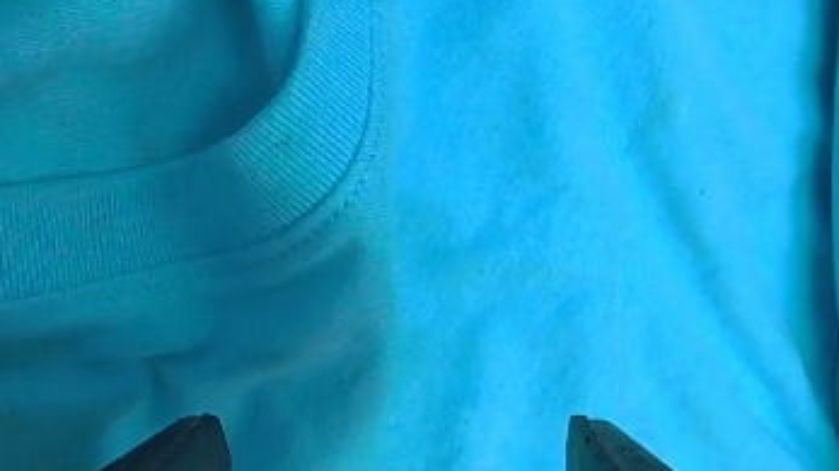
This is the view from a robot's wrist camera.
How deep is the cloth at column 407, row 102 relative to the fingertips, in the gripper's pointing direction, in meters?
0.059

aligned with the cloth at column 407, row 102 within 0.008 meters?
no

